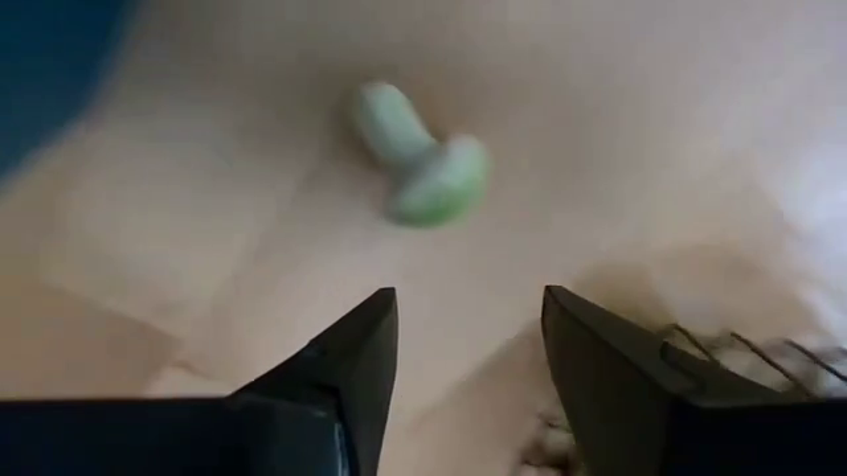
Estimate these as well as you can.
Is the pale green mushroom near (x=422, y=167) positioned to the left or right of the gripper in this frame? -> Easy: left.
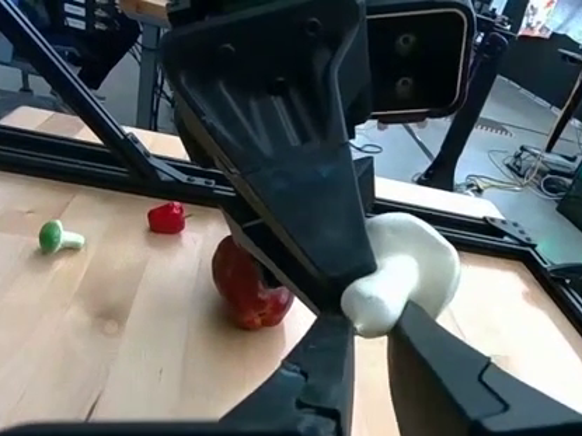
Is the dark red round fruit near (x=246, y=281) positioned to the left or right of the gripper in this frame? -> Easy: left.
